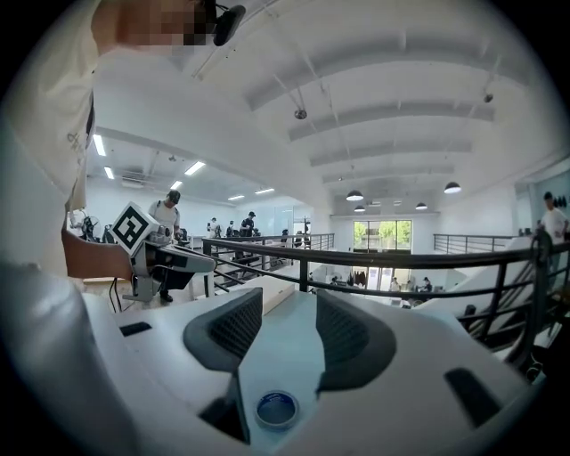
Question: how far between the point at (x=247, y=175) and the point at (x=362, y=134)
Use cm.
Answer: 326.4 cm.

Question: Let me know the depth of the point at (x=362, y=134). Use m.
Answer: 2.988 m.

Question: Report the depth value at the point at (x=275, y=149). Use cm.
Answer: 310.1 cm.

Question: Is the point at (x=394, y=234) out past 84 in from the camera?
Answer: Yes.

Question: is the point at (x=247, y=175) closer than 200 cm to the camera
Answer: No.

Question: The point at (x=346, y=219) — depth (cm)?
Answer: 604.5 cm.

